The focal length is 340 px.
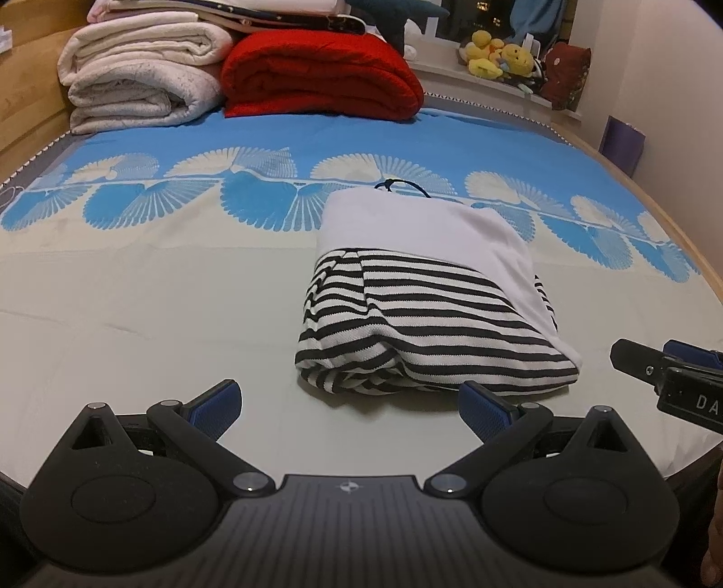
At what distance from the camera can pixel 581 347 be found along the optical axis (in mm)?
356

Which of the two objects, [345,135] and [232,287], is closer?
[232,287]

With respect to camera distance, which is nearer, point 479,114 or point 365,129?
point 365,129

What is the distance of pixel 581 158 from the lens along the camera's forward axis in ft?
3.234

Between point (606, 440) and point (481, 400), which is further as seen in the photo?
point (481, 400)

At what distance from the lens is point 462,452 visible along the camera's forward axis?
0.258 metres

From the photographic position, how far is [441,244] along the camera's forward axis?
1.098 feet

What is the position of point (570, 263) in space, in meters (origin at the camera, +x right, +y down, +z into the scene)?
(0.373, -0.067, 0.488)

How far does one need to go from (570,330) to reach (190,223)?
551mm

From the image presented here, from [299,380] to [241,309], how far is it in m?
0.108

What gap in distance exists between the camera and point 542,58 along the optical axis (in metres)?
1.234

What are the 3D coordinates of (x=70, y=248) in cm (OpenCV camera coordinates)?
(-44.2, -8.4, 38.3)

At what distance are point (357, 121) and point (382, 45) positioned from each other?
0.894 feet

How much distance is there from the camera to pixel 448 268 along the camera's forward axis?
0.307 meters

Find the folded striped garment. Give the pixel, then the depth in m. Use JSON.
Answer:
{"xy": [429, 334], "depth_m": 0.250}

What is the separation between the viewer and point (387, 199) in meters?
0.384

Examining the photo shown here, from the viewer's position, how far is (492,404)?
4.24 inches

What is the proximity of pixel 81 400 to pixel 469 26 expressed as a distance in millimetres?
2551
